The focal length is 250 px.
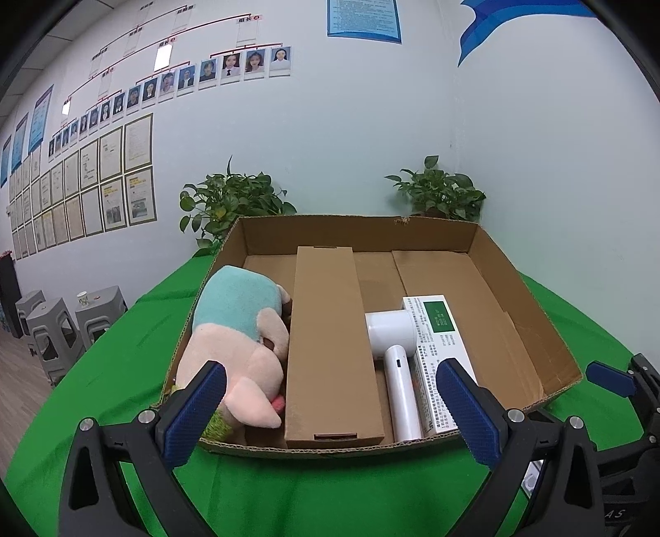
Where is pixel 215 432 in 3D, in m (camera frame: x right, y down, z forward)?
(-0.092, 0.123, 0.165)

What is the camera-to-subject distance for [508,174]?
2.295 ft

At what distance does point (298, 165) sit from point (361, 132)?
13.48 inches

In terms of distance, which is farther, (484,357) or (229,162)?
(229,162)

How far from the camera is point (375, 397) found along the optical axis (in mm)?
202

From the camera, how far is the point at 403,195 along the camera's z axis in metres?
1.174

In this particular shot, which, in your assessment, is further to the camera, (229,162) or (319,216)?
(229,162)

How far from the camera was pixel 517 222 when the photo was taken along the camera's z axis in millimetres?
698

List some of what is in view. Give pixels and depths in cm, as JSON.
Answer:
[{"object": "green label", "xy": [440, 317], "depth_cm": 29.9}, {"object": "long brown box", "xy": [330, 343], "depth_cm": 24.6}, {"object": "shallow cardboard tray", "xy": [532, 313], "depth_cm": 27.5}, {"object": "white hair dryer", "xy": [395, 355], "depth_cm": 26.0}]

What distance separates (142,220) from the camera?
1140 mm

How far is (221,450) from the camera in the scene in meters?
0.172

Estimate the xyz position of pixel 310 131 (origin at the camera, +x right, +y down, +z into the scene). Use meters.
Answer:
(-0.084, -0.701, 1.031)

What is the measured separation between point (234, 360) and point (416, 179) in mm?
1115

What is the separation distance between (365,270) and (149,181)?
1.337 metres

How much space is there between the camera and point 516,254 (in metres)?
0.726

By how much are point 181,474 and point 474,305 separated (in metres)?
0.456

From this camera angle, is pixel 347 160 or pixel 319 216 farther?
pixel 347 160

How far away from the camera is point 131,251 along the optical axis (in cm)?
120.1
